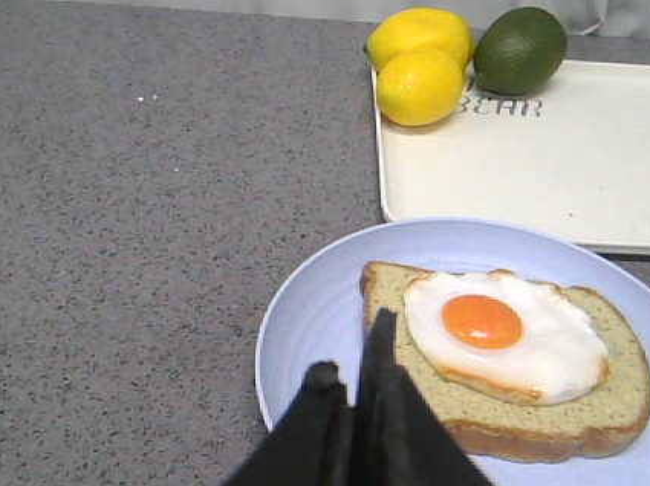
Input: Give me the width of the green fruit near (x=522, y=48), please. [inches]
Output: It measures about 3 inches.
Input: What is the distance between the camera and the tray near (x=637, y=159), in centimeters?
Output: About 57 centimeters.
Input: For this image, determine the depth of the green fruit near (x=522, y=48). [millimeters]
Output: Its depth is about 594 millimeters.
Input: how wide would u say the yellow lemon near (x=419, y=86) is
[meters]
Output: My estimate is 0.07 meters.
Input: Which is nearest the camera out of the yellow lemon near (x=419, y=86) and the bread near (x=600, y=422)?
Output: Pretty sure it's the bread.
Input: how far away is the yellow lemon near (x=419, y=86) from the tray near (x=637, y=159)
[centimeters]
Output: They're about 17 centimeters apart.
